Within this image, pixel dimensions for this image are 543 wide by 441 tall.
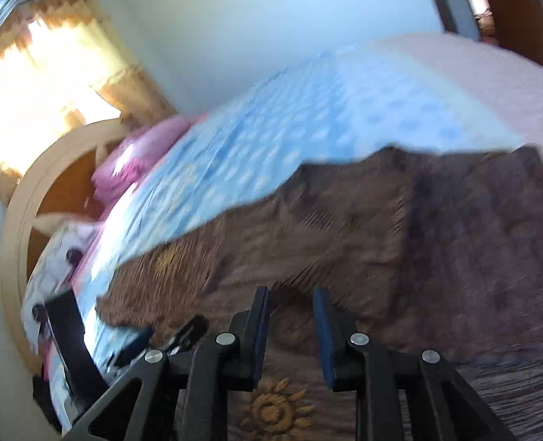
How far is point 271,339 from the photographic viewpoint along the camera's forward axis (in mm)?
151

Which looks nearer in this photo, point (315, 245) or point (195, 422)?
point (195, 422)

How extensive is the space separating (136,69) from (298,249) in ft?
6.804

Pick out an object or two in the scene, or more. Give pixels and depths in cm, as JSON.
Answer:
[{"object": "sun emblem", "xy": [275, 411], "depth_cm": 11.2}, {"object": "folded sleeve", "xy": [365, 236], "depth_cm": 16.5}]

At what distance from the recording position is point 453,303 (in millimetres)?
102

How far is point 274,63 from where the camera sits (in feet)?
5.927

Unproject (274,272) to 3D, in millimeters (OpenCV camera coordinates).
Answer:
(2, 42, 193)

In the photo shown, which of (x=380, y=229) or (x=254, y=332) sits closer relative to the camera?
(x=254, y=332)

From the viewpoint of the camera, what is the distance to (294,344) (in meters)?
0.142

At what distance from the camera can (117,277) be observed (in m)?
0.369

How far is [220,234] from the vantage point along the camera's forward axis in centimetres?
27.1

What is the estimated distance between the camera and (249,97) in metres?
0.990

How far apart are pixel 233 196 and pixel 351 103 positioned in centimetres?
26.8

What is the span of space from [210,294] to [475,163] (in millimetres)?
277

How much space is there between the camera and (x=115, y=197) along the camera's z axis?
1068mm

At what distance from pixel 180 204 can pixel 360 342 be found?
0.444 meters

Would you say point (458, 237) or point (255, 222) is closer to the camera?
point (458, 237)

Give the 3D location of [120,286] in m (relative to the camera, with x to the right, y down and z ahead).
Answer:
(-0.263, 0.109, 0.340)
